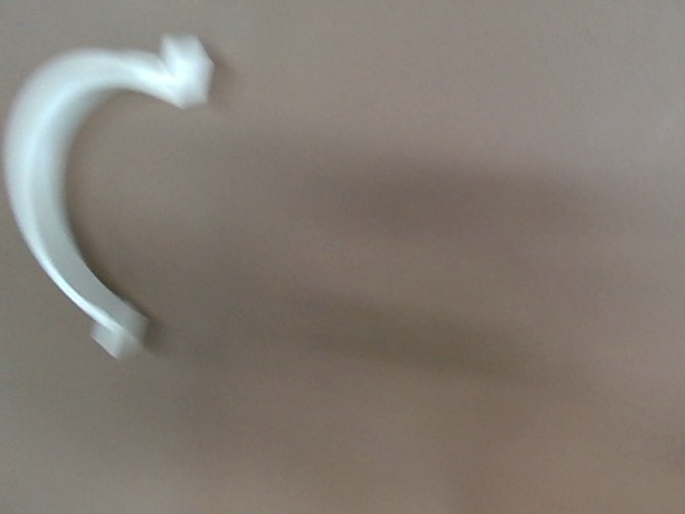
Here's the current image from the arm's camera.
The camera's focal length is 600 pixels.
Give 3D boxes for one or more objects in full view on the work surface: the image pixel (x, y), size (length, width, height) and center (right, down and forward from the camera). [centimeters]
- white curved plastic piece: [50, 109], [19.8, 12.0, 2.1], [-15.6, -4.6, 40.1] cm

